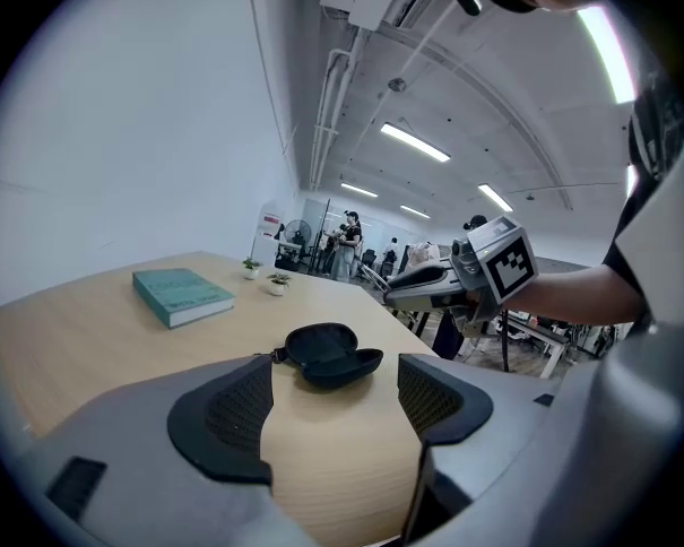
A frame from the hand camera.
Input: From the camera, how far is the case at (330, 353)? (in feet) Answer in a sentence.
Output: It's roughly 1.0 ft from the lens.
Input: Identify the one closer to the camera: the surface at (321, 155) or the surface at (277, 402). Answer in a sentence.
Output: The surface at (277, 402) is closer to the camera.
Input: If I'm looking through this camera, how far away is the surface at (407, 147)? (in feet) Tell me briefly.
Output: 11.0 ft or so.
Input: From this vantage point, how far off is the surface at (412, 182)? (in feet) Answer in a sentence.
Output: It's 15.9 ft away.
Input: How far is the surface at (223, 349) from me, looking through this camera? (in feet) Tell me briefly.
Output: Roughly 0.8 ft from the viewpoint.
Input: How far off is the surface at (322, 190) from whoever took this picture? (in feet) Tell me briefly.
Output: 16.4 ft, roughly.
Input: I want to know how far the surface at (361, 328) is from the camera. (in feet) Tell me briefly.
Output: Approximately 1.6 ft.
